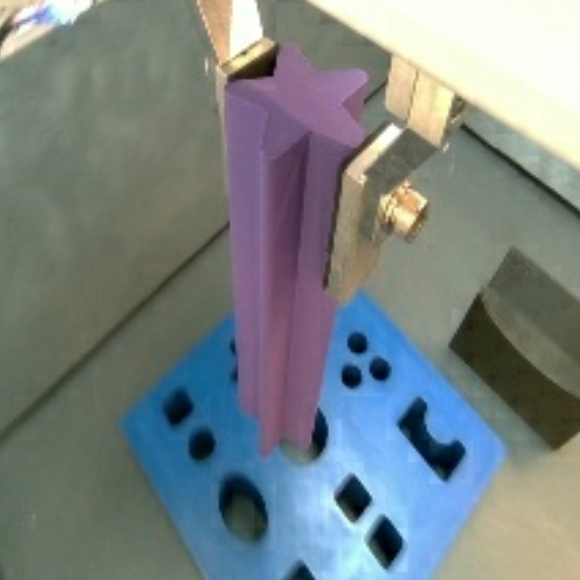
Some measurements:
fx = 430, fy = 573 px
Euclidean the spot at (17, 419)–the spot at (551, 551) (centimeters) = 49.8
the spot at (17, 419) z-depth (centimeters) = 39.5
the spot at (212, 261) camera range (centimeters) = 49.4
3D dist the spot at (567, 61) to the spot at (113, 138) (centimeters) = 42.2
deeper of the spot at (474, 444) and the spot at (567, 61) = spot at (474, 444)
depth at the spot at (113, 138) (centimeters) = 41.8
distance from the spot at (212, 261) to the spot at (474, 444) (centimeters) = 30.4
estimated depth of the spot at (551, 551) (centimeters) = 37.7
